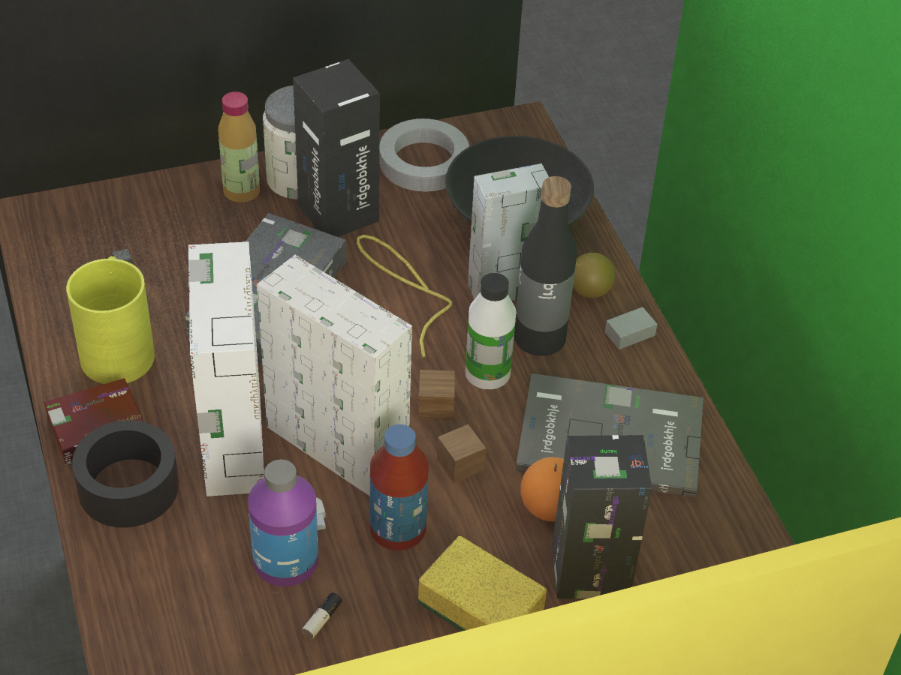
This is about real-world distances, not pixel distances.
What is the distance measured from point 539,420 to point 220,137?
1.734 feet

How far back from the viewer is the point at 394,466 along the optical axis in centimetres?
159.1

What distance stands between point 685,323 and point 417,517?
0.85 metres

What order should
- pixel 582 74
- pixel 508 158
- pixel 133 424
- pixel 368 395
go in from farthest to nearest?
pixel 582 74 → pixel 508 158 → pixel 133 424 → pixel 368 395

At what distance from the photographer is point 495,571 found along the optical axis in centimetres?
160.9

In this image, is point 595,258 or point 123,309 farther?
point 595,258

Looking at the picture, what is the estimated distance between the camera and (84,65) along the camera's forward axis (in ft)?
6.74

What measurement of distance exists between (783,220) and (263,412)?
2.253 ft

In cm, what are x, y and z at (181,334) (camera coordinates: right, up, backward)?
(-30.6, 0.3, -186.8)

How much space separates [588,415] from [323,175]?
1.378 ft

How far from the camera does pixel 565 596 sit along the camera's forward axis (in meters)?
1.64

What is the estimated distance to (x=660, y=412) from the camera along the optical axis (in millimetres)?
1796

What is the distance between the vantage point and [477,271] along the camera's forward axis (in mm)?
1883

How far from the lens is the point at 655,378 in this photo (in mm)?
1848

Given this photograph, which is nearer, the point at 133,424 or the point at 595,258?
the point at 133,424

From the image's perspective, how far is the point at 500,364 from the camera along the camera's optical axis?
1802 mm

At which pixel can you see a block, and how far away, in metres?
[461,453], 1.715 metres

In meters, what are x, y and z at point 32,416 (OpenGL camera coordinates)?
(-0.759, -0.144, -2.981)
